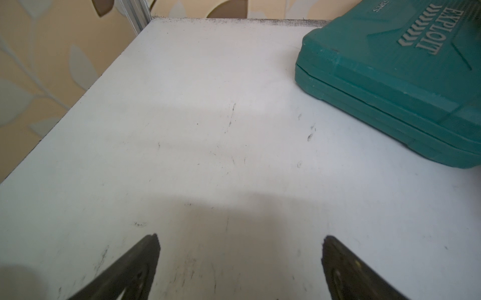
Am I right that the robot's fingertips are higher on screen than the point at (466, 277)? Yes.
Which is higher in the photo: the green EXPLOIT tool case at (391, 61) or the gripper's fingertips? The green EXPLOIT tool case at (391, 61) is higher in the photo.
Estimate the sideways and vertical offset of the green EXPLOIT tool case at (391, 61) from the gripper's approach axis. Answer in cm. Shift 14.3 cm to the right and 8.6 cm up.
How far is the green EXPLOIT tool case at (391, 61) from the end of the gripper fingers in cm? Around 20.1 cm, I'd say.
